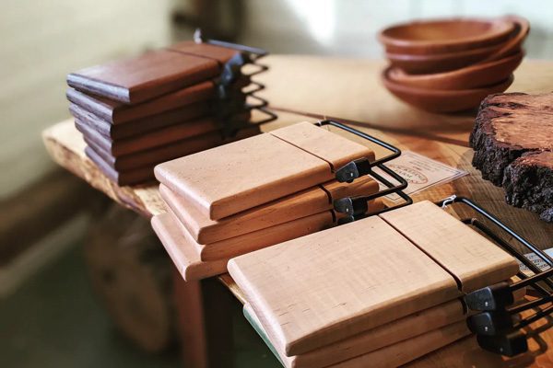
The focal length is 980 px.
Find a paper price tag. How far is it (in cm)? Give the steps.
Pixel: (419, 173)
Opposite edges: (376, 172), (466, 172)
Apparent span = 466 - 376 = 90 px
Physical span: about 9.8 cm
Depth = focal length * physical span / apparent span = 980 * 9.8 / 90 = 106.7 cm
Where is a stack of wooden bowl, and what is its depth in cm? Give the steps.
Pixel: (452, 60)
Opposite edges: (382, 73), (521, 49)
Apparent span = sqrt((521 - 382)^2 + (73 - 49)^2) = 141 px
Physical span: about 17.2 cm
Depth = focal length * physical span / apparent span = 980 * 17.2 / 141 = 119.5 cm
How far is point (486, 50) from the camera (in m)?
1.174
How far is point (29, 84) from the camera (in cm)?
161.4
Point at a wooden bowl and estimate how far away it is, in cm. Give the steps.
Pixel: (461, 75)
Opposite edges: (391, 80), (519, 64)
Apparent span = sqrt((519 - 391)^2 + (80 - 64)^2) = 129 px
Physical span: about 15.6 cm
Depth = focal length * physical span / apparent span = 980 * 15.6 / 129 = 118.5 cm
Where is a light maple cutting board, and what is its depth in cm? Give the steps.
Pixel: (364, 276)
Opposite edges: (248, 298), (502, 251)
Apparent span = sqrt((502 - 248)^2 + (298 - 251)^2) = 258 px
Physical span: about 21.2 cm
Depth = focal length * physical span / apparent span = 980 * 21.2 / 258 = 80.5 cm
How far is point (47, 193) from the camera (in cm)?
168.9
